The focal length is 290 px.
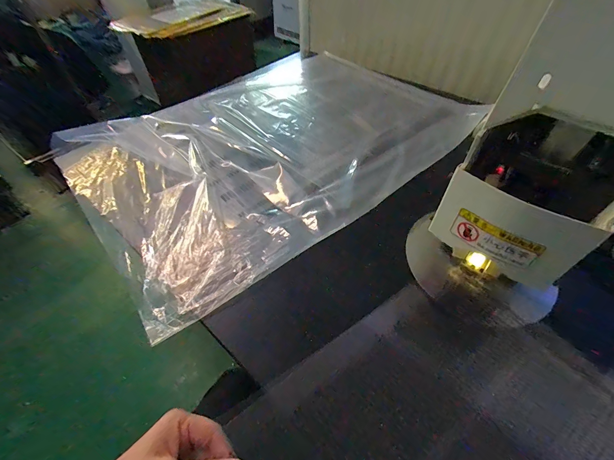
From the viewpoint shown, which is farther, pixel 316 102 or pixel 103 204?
pixel 316 102

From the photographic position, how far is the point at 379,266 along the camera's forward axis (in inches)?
14.80

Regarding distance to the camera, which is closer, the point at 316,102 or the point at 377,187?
the point at 377,187

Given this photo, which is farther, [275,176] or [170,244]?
[275,176]

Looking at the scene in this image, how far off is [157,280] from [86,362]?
0.108 m

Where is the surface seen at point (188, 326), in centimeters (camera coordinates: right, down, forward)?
(-13.4, 10.9, 33.2)

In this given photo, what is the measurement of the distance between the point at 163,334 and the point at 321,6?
1.046m

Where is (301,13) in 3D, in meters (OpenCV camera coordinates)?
(-0.019, -0.718, 0.970)

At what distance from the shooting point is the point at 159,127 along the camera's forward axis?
60.3cm

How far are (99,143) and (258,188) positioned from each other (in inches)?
13.89

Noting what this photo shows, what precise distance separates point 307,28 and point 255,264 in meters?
0.947

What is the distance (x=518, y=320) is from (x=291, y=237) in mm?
283

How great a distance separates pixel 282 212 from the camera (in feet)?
1.445

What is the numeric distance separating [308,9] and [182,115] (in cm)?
62.4

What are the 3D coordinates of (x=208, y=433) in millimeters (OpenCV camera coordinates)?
(-89, 183, 264)

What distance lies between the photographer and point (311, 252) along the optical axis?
1.272 ft

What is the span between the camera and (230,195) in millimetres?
468

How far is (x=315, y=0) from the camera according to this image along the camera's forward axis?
92.7 cm

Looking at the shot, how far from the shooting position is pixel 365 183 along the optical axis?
477 mm

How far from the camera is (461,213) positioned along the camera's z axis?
0.954ft

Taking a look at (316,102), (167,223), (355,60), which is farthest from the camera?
(355,60)

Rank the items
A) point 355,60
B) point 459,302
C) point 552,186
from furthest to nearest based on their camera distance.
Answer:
point 355,60 → point 459,302 → point 552,186

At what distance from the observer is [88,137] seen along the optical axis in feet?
1.717
